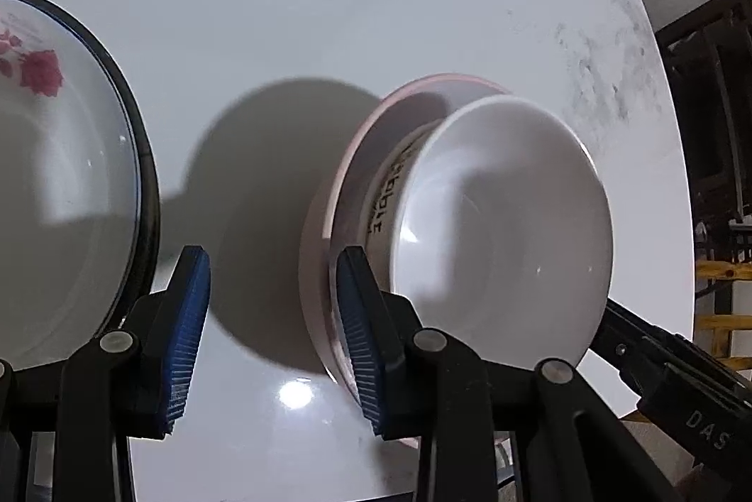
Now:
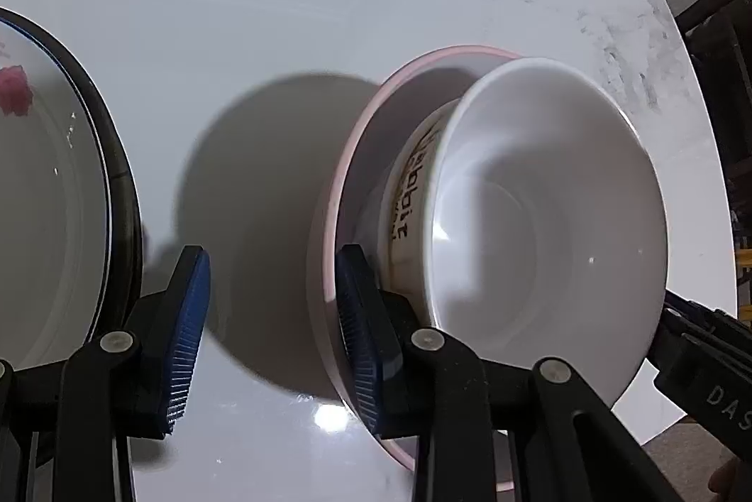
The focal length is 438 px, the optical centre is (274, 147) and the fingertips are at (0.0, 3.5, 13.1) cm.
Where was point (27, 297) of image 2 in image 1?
[50, 267]
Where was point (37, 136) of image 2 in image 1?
[65, 117]
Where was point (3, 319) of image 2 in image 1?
[26, 287]
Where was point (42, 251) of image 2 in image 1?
[66, 223]
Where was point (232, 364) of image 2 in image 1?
[227, 339]
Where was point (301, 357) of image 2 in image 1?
[291, 335]
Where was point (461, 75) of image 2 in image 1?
[443, 100]
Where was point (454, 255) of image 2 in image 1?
[422, 253]
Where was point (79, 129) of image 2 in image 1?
[110, 114]
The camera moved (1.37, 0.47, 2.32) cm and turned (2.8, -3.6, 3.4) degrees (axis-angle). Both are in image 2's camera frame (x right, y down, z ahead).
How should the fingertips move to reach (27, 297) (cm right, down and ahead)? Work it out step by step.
Same point in image 1: (50, 267)
Lens distortion: too large to triangulate
Estimated depth ≈ 14.3 cm
Right of the camera ≈ -9.6 cm
Down from the camera ≈ 5.8 cm
From the fingertips = (right, down, depth) - fingertips = (-9.6, 5.8, 14.3) - (0.0, 3.5, 13.1) = (-9.6, 2.3, 1.2) cm
Between the fingers? no
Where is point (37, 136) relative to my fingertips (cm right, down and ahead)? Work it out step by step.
Same point in image 1: (65, 117)
Lens distortion: too large to triangulate
Estimated depth ≈ 15.2 cm
Right of the camera ≈ -9.2 cm
Down from the camera ≈ -0.4 cm
From the fingertips = (right, down, depth) - fingertips = (-9.2, -0.4, 15.2) - (0.0, 3.5, 13.1) = (-9.2, -3.9, 2.1) cm
Between the fingers? no
